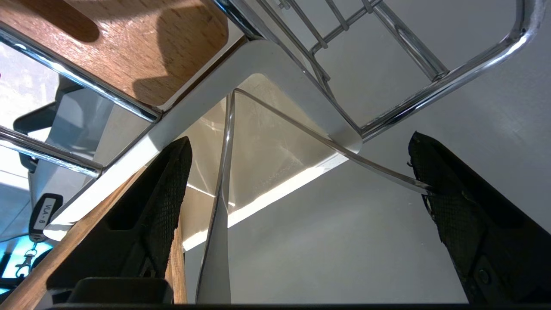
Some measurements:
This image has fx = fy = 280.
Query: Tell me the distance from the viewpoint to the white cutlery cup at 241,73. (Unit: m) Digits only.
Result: 0.103
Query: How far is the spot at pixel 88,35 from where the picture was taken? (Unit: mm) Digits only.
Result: 89
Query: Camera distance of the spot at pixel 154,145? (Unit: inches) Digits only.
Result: 4.8
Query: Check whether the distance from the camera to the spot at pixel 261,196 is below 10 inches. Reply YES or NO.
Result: YES
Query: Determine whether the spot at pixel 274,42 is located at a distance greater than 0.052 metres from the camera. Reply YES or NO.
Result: YES
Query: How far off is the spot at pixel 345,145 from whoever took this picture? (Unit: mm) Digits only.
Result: 131
